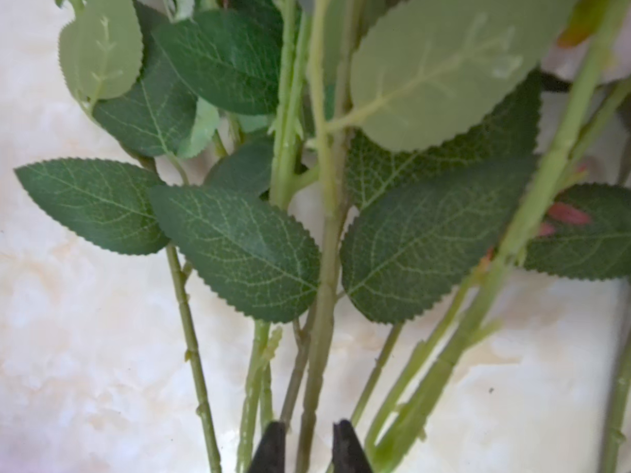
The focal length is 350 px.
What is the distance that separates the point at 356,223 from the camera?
3.50 inches

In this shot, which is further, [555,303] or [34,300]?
[34,300]

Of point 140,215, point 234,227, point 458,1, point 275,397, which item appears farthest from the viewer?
point 275,397

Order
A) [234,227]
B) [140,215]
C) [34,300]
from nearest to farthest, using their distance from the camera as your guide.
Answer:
[234,227] < [140,215] < [34,300]

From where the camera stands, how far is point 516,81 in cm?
7.0

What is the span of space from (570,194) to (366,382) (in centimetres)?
9.7

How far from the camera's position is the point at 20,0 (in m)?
0.180

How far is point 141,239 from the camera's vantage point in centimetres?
12.7

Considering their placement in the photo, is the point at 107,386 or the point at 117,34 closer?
the point at 117,34

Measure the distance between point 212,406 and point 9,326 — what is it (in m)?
0.117

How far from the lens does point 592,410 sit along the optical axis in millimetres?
128

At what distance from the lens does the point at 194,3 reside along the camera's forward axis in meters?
0.113

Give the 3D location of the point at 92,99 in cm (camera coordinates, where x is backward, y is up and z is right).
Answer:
(-13.2, 4.9, -8.6)

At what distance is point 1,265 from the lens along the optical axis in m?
0.175

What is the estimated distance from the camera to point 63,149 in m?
0.172

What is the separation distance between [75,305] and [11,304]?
0.039 metres

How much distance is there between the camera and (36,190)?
11.9cm

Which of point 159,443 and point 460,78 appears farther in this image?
point 159,443

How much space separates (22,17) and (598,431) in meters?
0.315

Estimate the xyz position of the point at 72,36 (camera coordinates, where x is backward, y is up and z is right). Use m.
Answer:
(-0.142, 0.077, -0.101)

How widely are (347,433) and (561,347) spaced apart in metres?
0.096

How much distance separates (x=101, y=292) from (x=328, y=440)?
124 mm

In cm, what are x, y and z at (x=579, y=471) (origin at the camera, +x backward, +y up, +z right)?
(-12.8, -8.1, 9.7)
